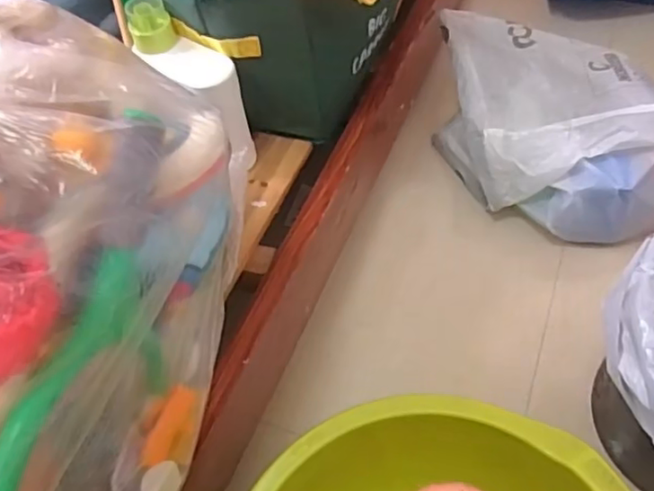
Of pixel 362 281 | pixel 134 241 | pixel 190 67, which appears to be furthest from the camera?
pixel 362 281

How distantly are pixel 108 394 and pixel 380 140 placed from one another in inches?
24.47

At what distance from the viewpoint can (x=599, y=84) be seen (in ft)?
2.85

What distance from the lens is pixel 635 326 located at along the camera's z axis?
0.56 metres

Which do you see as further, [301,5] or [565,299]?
[565,299]

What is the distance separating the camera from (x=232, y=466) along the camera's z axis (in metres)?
0.70

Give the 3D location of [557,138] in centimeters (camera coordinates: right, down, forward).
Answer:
(33.2, -15.5, 85.8)

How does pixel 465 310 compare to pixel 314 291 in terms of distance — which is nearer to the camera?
pixel 314 291

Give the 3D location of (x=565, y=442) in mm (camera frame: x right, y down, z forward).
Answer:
(234, 192, 597)

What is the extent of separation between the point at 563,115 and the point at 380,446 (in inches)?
21.40

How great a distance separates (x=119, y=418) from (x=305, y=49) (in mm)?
450

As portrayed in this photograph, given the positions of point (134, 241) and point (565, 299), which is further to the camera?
point (565, 299)

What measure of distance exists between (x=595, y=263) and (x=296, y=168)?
47.1 cm

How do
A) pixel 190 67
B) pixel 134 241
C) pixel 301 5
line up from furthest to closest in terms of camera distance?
pixel 190 67
pixel 301 5
pixel 134 241

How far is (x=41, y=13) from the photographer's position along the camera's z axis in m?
0.46

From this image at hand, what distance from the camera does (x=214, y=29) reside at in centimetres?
67.2

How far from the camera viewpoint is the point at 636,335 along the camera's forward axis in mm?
562

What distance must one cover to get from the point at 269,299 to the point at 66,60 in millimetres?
327

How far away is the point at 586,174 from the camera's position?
83.3 centimetres

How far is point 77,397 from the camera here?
15.25 inches

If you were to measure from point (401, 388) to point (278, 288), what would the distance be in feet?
0.96

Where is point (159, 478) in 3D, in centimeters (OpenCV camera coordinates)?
(-13.2, 18.4, 49.2)

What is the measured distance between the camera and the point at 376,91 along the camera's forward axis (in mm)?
859
